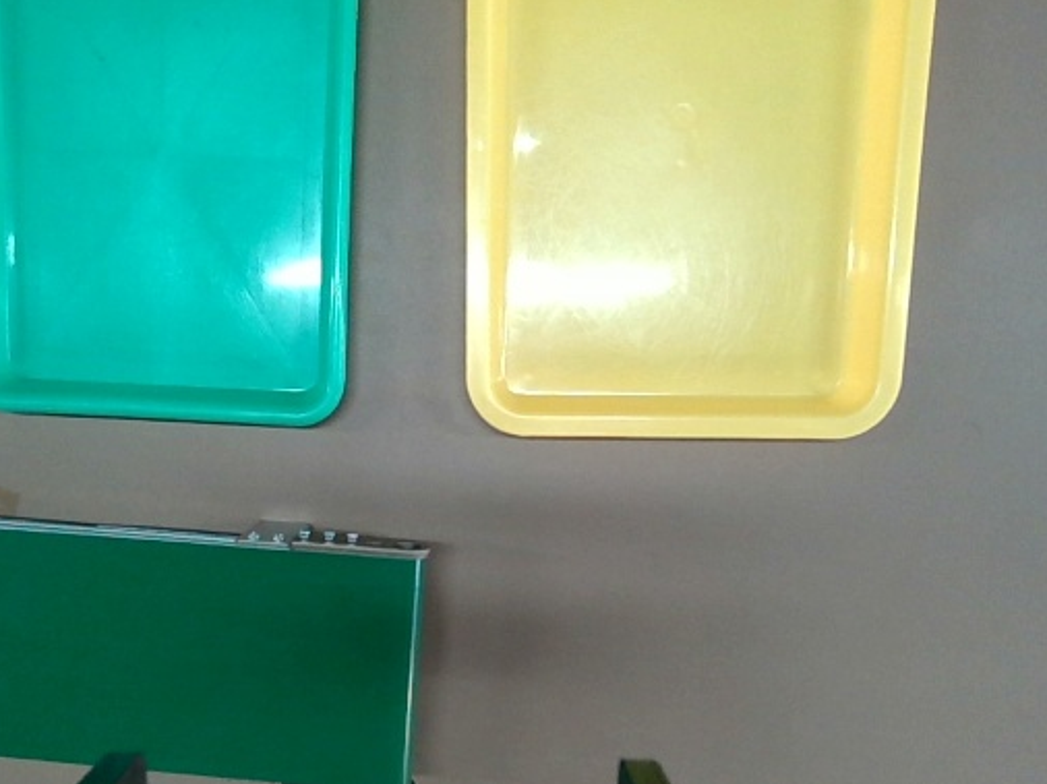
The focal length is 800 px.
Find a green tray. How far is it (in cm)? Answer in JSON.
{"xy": [152, 137], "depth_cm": 51.0}
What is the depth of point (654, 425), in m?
0.501
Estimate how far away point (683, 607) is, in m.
0.539
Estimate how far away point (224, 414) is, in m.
0.519
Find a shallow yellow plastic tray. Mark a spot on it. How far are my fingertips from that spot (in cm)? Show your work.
Where the fingertips would meet: pixel (391, 779), depth: about 16.4 cm
Shallow yellow plastic tray: pixel (694, 158), depth: about 49.5 cm
Forward = object depth - fingertip depth = 49.5 - 16.4 = 33.1 cm
Right of the fingertips: about 16.6 cm
Down from the fingertips: about -26.5 cm
Straight-line distance = sqrt(forward^2 + right^2 + down^2) = sqrt(33.1^2 + 16.6^2 + (-26.5)^2) = 45.5 cm
